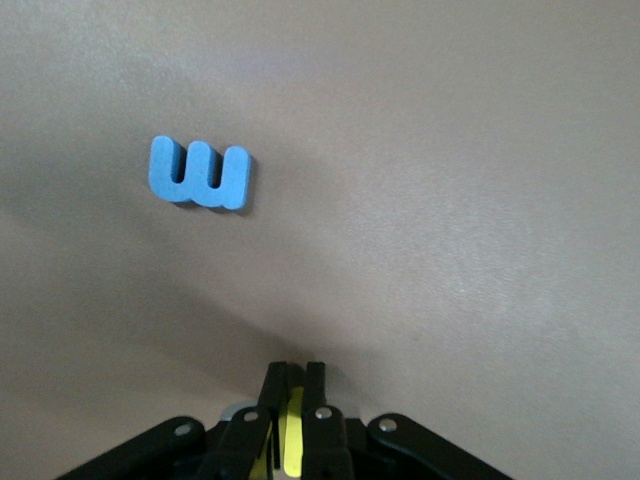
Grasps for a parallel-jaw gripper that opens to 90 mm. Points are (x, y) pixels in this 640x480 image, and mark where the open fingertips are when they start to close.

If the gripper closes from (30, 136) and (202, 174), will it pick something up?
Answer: No

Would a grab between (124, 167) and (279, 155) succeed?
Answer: Yes

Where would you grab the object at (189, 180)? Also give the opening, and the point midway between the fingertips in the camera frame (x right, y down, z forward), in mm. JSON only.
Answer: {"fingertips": [[193, 231], [211, 116]], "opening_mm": 46, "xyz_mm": [-47, -26, 153]}

